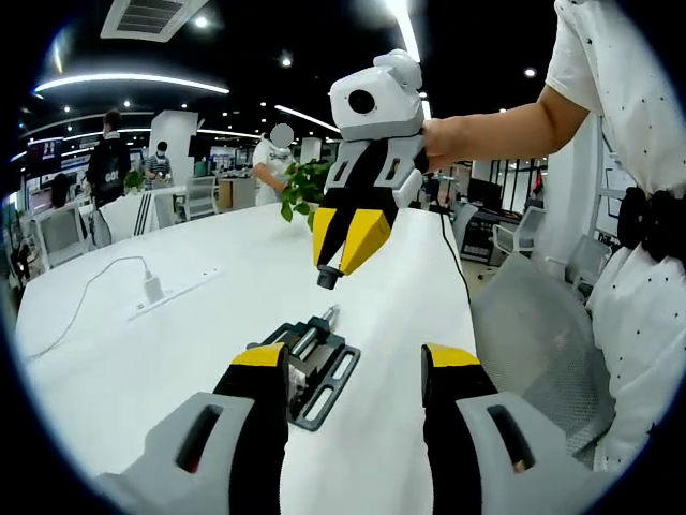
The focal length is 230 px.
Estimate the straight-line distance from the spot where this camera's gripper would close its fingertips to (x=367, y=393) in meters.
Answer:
0.18

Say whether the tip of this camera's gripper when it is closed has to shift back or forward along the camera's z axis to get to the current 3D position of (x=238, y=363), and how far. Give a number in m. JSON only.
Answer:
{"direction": "back", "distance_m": 0.035}

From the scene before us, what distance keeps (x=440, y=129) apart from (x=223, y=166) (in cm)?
679.3

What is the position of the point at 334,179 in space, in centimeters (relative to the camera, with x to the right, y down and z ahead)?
(-1.4, -6.2, 19.2)

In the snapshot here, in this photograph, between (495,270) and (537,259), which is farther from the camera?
(495,270)

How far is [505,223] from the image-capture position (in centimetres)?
240.5

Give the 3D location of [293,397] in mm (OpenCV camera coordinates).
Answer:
(-59, 149, 189)

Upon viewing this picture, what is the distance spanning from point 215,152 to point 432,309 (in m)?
6.86

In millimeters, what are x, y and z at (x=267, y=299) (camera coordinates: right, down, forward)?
(-168, 100, 427)

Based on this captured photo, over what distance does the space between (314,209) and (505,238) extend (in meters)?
2.13

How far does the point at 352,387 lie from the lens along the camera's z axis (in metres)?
0.25

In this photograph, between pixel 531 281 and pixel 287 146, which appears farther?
pixel 287 146

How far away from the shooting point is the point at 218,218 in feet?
3.38

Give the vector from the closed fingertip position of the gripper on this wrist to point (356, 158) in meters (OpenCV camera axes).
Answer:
(0.001, -0.141, 0.076)

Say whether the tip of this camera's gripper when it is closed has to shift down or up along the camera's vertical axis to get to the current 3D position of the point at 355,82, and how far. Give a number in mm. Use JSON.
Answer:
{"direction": "up", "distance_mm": 192}

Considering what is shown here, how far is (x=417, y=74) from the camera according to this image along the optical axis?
143mm

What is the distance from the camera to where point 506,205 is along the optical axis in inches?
181.75

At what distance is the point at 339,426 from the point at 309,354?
0.350 ft

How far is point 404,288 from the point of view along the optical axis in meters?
0.53

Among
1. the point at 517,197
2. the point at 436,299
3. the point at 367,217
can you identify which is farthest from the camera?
the point at 517,197

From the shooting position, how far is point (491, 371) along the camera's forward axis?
0.27m

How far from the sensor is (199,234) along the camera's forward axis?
768 mm

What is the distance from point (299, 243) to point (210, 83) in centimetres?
481.7

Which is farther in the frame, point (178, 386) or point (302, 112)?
point (302, 112)

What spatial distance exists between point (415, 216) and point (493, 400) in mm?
1618

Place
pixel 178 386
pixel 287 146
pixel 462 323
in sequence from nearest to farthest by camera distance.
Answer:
pixel 178 386, pixel 462 323, pixel 287 146

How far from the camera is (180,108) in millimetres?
3751
